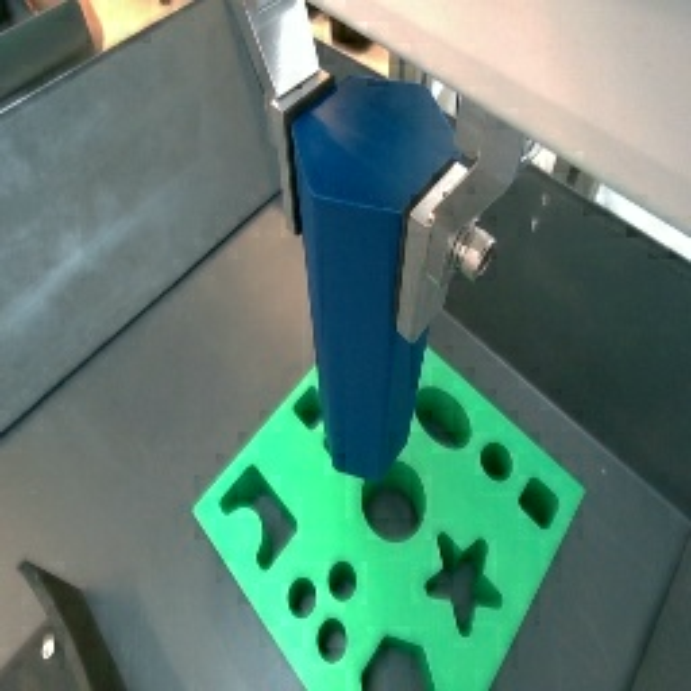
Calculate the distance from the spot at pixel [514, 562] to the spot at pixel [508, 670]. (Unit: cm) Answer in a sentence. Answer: The estimated distance from the spot at pixel [508, 670] to the spot at pixel [514, 562] is 7.1 centimetres.
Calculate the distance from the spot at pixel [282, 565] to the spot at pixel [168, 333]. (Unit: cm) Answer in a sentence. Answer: The estimated distance from the spot at pixel [168, 333] to the spot at pixel [282, 565] is 26.8 centimetres.
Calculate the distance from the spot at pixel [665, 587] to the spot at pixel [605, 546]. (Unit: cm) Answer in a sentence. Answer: The estimated distance from the spot at pixel [605, 546] to the spot at pixel [665, 587] is 4.7 centimetres.
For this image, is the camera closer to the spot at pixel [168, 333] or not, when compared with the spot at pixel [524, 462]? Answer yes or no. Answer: no
